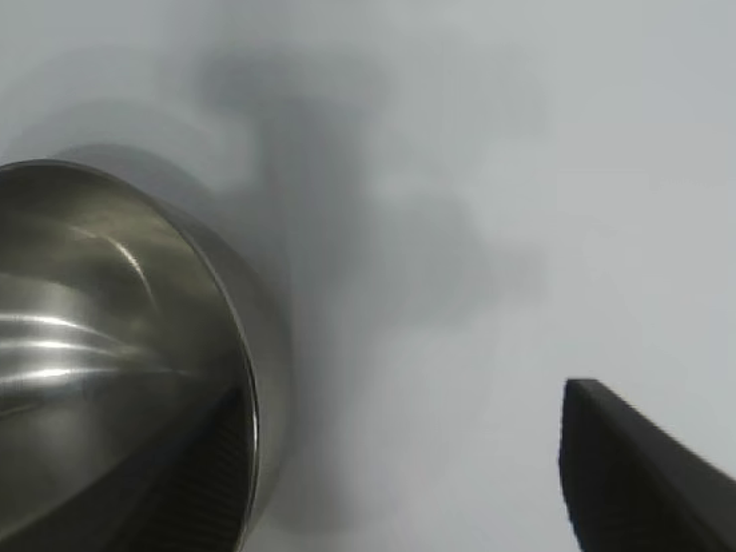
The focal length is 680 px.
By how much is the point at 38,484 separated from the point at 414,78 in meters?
0.254

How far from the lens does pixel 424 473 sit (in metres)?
0.298

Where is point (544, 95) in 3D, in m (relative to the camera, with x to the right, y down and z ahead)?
(0.075, -0.076, 0.286)

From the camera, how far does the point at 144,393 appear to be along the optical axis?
34.3cm

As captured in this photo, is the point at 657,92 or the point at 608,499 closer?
the point at 608,499

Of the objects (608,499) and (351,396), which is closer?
(608,499)

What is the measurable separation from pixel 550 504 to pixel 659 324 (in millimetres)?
85

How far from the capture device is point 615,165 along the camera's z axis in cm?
27.6

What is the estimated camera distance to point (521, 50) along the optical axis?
0.290 m

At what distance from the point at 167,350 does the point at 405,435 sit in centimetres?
12.5

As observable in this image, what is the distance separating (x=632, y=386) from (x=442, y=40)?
168 mm

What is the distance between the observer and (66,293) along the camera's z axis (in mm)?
343

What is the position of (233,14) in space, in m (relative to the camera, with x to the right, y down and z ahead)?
(-0.066, -0.129, 0.339)

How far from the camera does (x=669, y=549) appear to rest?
0.261ft

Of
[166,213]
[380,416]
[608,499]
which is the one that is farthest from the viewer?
[380,416]

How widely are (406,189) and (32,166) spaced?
150 mm

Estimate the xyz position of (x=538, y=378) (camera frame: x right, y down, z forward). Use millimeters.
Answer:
(71, 43, 283)

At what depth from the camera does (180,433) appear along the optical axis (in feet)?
0.327

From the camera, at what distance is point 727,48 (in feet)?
0.863

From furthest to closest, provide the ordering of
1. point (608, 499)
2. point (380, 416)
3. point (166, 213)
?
point (380, 416), point (166, 213), point (608, 499)

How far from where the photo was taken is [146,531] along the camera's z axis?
7.9cm

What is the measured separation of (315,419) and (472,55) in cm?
17.7

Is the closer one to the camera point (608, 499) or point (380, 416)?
point (608, 499)
